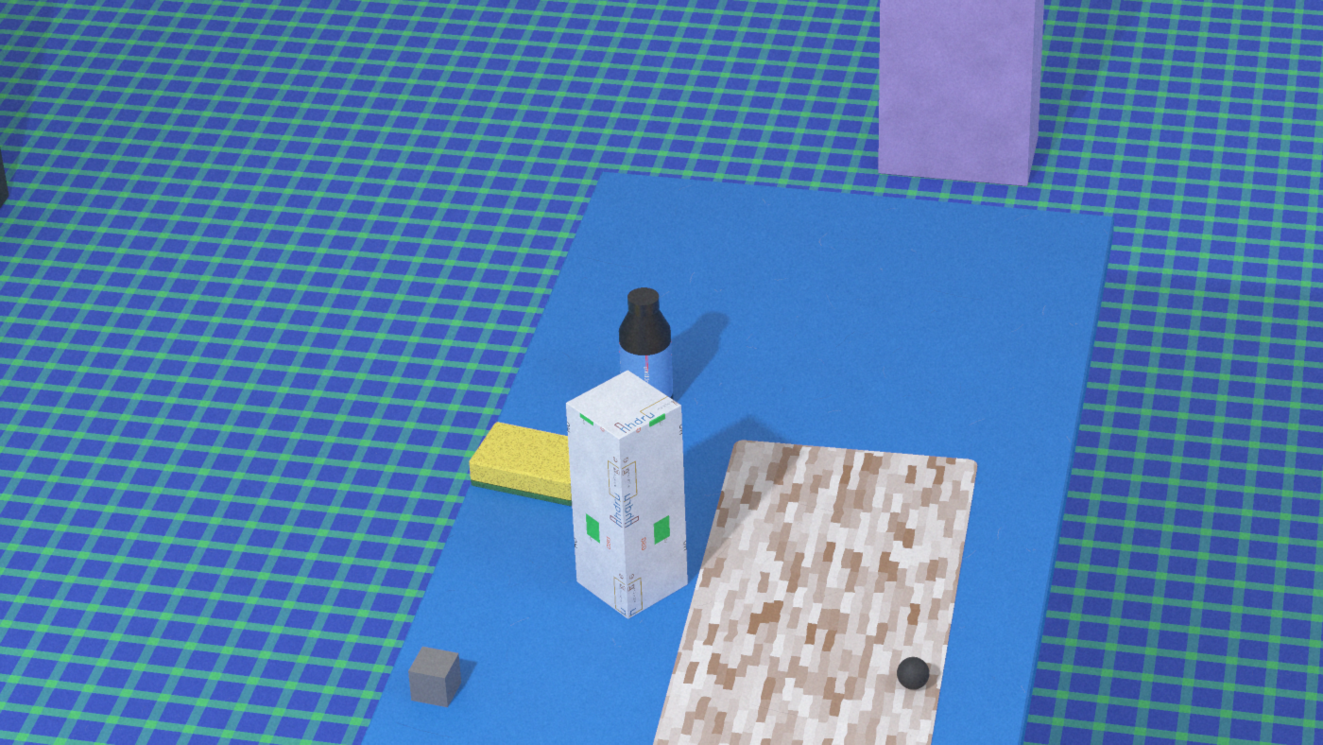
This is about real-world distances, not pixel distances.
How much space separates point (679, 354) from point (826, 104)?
1.615 m

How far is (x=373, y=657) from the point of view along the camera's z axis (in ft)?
12.208

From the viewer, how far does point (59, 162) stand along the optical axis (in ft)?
15.192

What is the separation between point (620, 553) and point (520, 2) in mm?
2321

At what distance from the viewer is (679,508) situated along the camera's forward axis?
279.4 centimetres

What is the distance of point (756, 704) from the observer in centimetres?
271.7

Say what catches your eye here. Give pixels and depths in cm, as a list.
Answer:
- ball (913, 673): 270.8 cm
- bottle (646, 340): 300.1 cm

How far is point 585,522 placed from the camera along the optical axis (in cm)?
280.1

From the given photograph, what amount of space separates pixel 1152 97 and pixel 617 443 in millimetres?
2168

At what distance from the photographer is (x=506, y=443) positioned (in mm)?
2980

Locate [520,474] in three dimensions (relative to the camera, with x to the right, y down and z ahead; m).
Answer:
(-0.131, 0.094, 2.946)

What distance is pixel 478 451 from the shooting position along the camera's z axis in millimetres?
2972

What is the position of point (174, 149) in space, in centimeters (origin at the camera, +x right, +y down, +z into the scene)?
(-71.2, -32.5, 464.8)

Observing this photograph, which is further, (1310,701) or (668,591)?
(1310,701)

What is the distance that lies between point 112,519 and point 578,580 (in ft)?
4.101

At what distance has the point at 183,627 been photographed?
3776 millimetres

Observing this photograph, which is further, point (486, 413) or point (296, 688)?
point (486, 413)

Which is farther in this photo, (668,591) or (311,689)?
(311,689)
